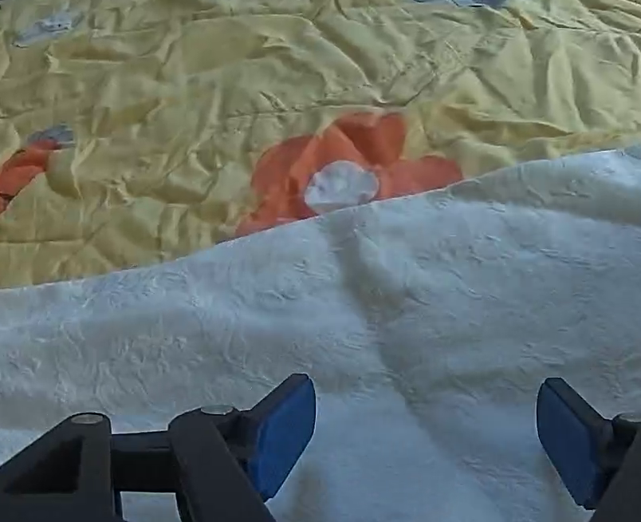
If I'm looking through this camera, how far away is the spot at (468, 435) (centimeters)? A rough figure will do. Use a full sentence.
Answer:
Along the camera's viewing axis, the spot at (468, 435) is 15 centimeters out.
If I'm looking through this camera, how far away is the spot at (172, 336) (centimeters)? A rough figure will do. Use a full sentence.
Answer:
Along the camera's viewing axis, the spot at (172, 336) is 19 centimeters out.
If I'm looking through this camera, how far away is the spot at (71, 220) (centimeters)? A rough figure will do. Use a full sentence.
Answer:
Along the camera's viewing axis, the spot at (71, 220) is 28 centimeters out.
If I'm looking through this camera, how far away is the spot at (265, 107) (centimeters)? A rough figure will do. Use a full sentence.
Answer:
Along the camera's viewing axis, the spot at (265, 107) is 31 centimeters out.
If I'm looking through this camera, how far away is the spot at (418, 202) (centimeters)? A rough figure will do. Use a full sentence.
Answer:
Along the camera's viewing axis, the spot at (418, 202) is 22 centimeters out.
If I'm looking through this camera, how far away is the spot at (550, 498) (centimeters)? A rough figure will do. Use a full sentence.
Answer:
Along the camera's viewing axis, the spot at (550, 498) is 14 centimeters out.
